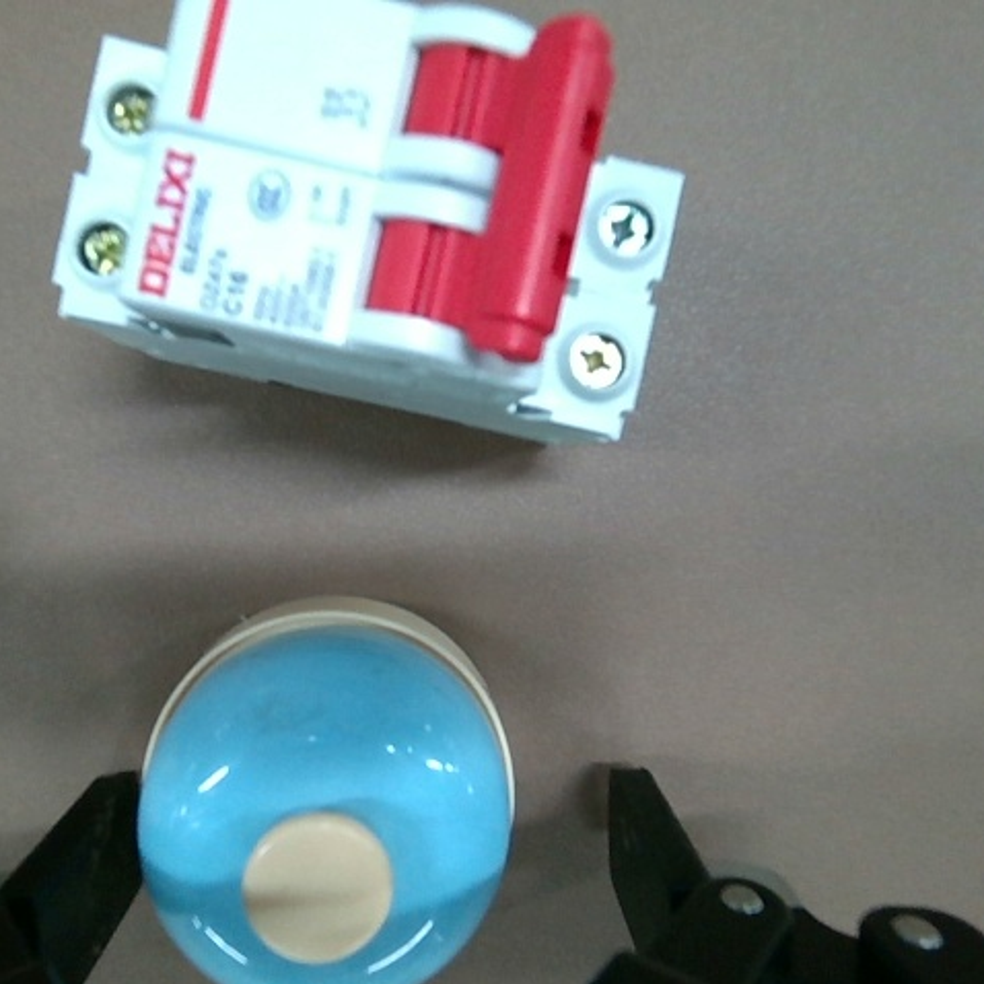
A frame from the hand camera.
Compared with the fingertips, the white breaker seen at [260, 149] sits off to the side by 0.6 centimeters to the left.
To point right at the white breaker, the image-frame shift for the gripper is up.
